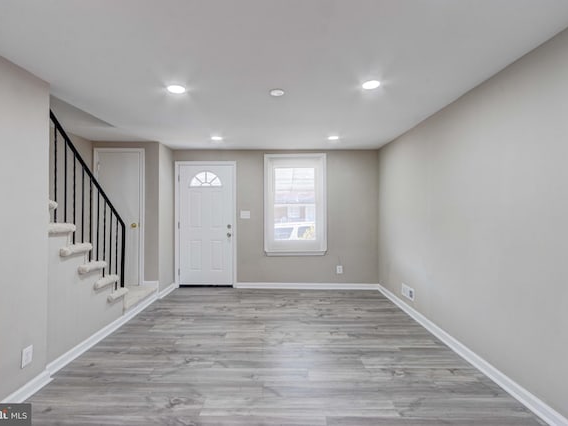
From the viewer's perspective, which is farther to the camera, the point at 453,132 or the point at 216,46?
the point at 453,132

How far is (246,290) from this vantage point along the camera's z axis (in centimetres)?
481

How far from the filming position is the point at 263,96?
8.63 ft

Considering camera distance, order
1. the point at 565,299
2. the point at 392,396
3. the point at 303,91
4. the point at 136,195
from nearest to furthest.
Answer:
the point at 565,299, the point at 392,396, the point at 303,91, the point at 136,195

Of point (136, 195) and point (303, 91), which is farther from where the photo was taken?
point (136, 195)

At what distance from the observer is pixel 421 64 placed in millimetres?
2076

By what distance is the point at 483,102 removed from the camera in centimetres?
240

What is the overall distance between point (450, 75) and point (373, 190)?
9.16 feet

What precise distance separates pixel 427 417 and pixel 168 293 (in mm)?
3894

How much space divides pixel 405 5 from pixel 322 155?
345cm

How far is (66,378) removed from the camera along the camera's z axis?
2311mm

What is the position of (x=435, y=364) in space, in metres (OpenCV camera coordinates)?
(1.31, 1.31, 2.53)

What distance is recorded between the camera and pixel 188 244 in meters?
4.96

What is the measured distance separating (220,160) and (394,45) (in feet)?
11.7

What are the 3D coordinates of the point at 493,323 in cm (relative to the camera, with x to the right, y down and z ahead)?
(165, 87, 230)

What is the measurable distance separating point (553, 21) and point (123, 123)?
387 cm

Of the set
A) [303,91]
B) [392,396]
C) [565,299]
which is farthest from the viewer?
[303,91]

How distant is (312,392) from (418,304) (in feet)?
6.61

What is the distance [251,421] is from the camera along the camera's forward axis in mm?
1838

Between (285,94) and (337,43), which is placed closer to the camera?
(337,43)

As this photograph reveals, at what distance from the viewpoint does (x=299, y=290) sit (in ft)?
15.9

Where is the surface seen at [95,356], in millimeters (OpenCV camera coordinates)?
(-1743, 1326, 2667)

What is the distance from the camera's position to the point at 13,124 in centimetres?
199
